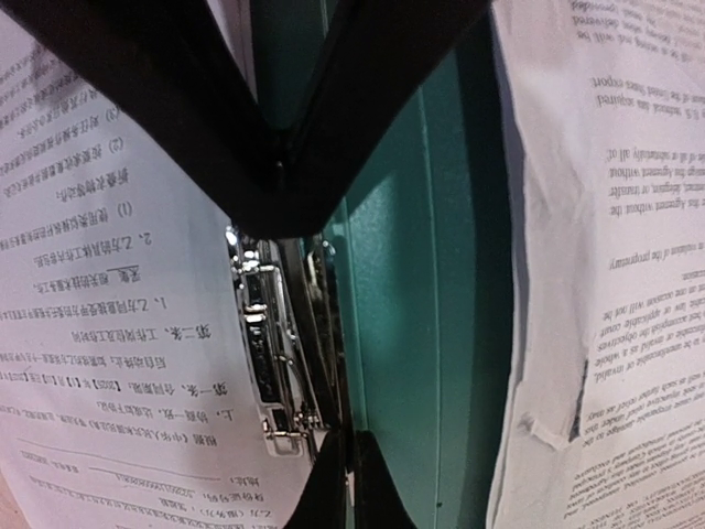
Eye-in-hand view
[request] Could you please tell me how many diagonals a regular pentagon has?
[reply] Five diagonals
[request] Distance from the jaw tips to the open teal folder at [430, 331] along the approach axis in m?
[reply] Still 0.016 metres.
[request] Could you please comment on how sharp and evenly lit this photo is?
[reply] The photo is somewhat soft and grainy, with dim, uneven lighting.
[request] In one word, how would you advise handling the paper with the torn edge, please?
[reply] Gently
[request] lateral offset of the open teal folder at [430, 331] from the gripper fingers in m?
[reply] My estimate is 0.021 metres to the right.
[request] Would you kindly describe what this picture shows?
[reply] A black gripper reaches over an open teal folder with a shiny metal clip, with a page of Chinese text on the left and a torn page of English text on the right.
